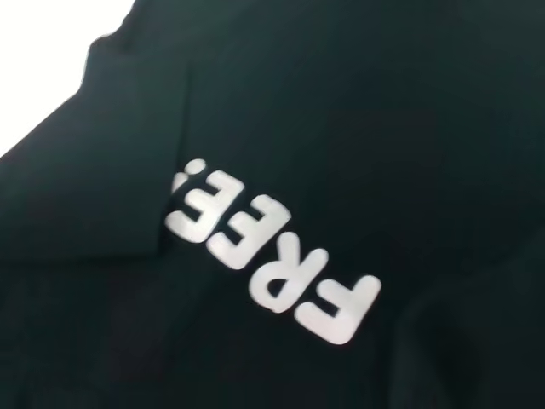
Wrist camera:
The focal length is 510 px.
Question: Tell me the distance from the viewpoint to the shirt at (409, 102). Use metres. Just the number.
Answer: 0.359

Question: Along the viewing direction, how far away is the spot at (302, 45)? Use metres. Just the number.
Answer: 0.411

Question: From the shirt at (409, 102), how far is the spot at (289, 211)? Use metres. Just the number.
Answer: 0.115

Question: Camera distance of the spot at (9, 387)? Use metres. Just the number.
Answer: 0.317

